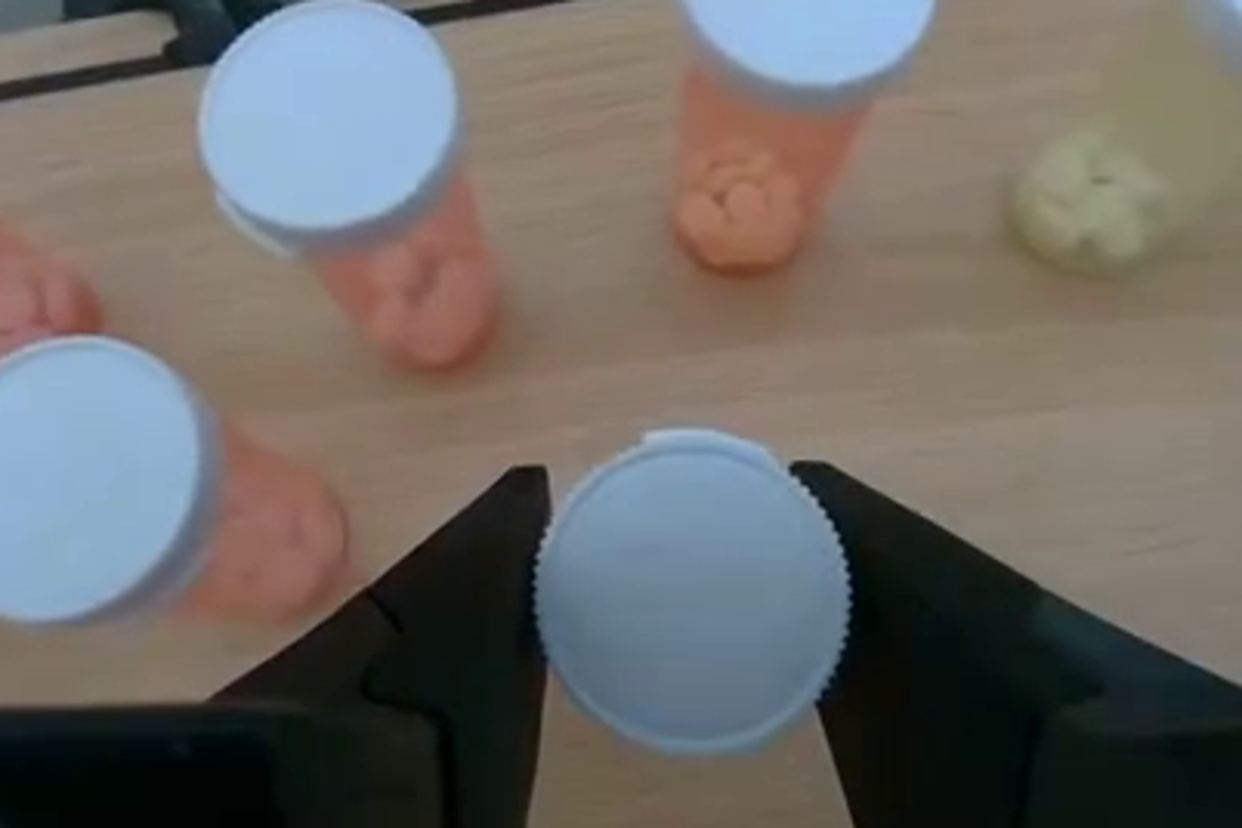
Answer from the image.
**Question:** I need the width of the white-capped bottle at (x=693, y=591). A rough figure will do. Tell me briefly.
**Answer:** 0.03 m, roughly.

**Question:** What's the distance from my viewpoint to the white-capped bottle at (x=693, y=591)? A rough figure will do. Tell me briefly.
**Answer:** Somewhere near 0.09 m.

